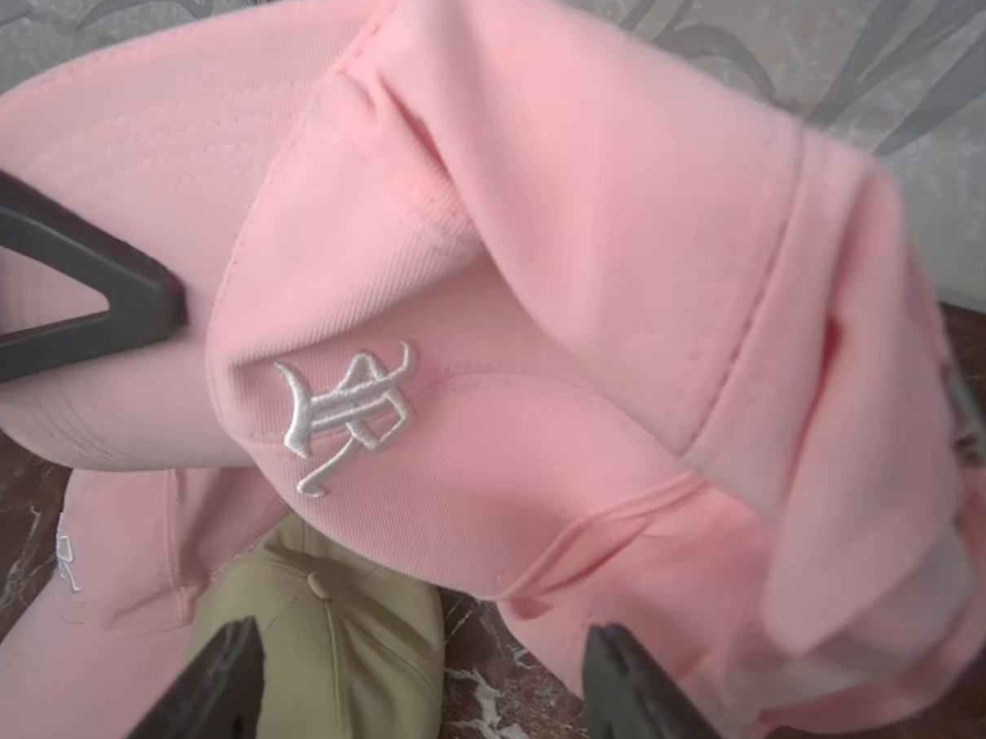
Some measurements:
**Which way should I jog the tool to line it up with the pink cap at (564, 342), left or right?**
Right

**If you want to line up with the beige cap at (347, 618), is it a left or a right move?**
Left

**Determine the axial distance between the fingertips and the beige cap at (347, 618). Answer in cm.**
About 14 centimetres

**What's the approach-axis offset to the pink cap at (564, 342) from the fingertips in cm?**
About 2 centimetres

